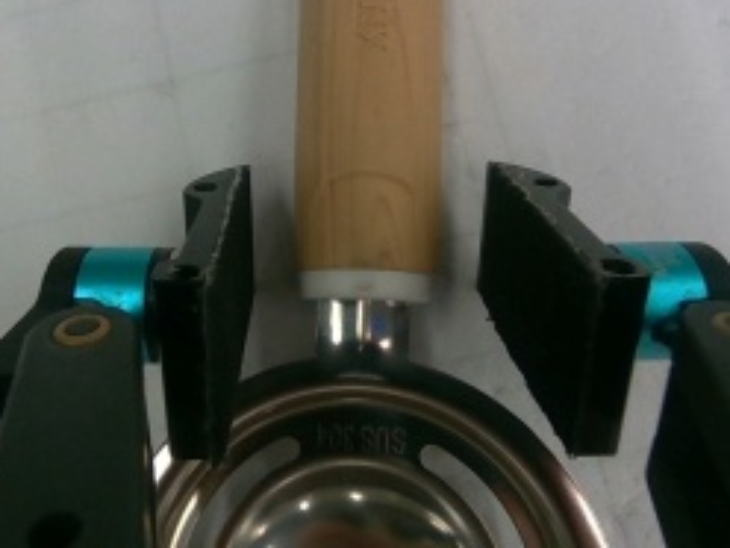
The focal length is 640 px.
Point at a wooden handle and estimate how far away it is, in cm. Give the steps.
Location: (369, 30)
Edges: (297, 69), (441, 72)
Size in the image = sqrt((441 - 297)^2 + (72 - 69)^2) = 144 px
Actual size ≈ 2.3 cm
Depth = focal length * actual size / size in the image = 640 * 2.3 / 144 = 10.2 cm
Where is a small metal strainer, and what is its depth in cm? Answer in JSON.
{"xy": [363, 466], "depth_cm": 8.1}
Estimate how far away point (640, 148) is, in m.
0.112
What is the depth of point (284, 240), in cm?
11.3
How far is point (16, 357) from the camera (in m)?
0.067
